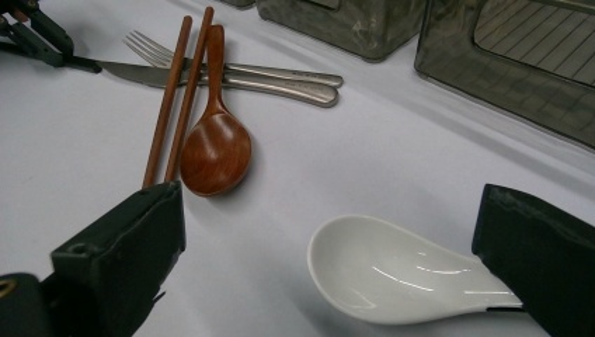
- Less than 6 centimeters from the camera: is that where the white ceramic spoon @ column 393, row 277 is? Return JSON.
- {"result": false}
